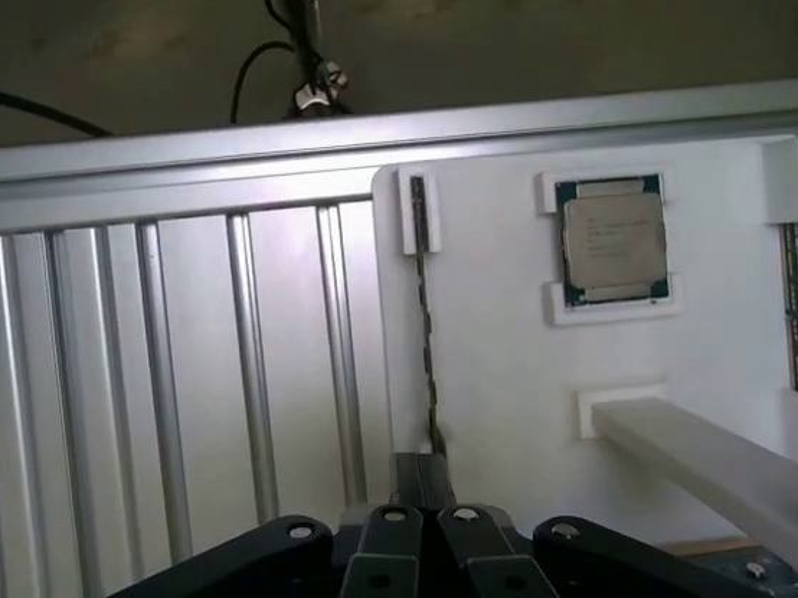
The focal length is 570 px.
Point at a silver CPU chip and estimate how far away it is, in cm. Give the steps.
Position in the image: (612, 219)
Edge pixels: (609, 182), (618, 298)
Span in the image = sqrt((618 - 609)^2 + (298 - 182)^2) = 116 px
Actual span: about 4.9 cm
Distance = focal length * actual span / span in the image = 570 * 4.9 / 116 = 24.1 cm
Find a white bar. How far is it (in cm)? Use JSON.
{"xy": [778, 500], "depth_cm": 13.8}
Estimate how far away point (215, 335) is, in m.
0.249
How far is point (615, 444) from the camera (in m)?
0.247
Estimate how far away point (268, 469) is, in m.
0.250
